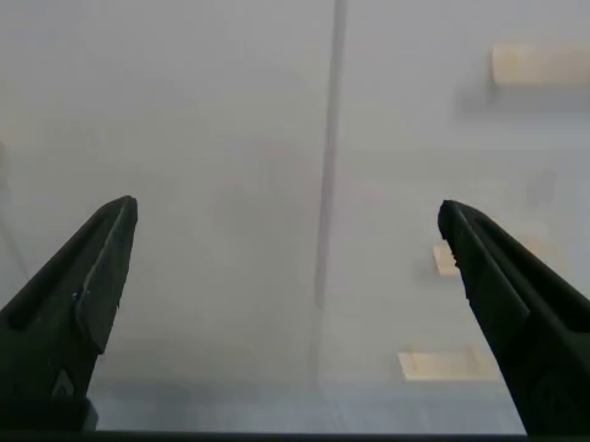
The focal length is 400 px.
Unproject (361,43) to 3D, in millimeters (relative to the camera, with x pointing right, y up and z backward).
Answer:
(51, 137, -314)

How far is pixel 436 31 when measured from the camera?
31.2cm

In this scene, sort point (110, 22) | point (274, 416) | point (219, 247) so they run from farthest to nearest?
point (274, 416) → point (219, 247) → point (110, 22)

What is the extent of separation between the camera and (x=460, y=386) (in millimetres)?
601

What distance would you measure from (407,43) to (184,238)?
0.909 feet

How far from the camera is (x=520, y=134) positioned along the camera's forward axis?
36.7cm

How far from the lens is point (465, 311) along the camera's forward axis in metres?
0.503

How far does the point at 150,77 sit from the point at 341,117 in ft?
0.533

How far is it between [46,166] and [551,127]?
460 mm

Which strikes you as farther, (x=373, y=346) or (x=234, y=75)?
(x=373, y=346)

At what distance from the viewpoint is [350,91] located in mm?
336

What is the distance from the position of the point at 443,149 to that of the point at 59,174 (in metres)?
0.360

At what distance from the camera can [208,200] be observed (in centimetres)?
39.5

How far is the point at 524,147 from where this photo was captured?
1.231 ft

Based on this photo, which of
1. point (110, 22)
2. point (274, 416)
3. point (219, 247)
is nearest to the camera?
point (110, 22)

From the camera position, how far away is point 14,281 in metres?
0.455

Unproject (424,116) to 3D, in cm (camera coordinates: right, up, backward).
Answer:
(11.0, 9.0, -35.2)

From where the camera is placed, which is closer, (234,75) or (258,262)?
(234,75)

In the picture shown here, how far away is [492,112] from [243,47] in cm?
21.5

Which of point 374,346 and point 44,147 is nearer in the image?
point 44,147

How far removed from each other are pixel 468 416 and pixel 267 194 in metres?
0.522

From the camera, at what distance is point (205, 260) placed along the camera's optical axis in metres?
0.441

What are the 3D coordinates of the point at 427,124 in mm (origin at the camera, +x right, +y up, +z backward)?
(113, 83, -357)
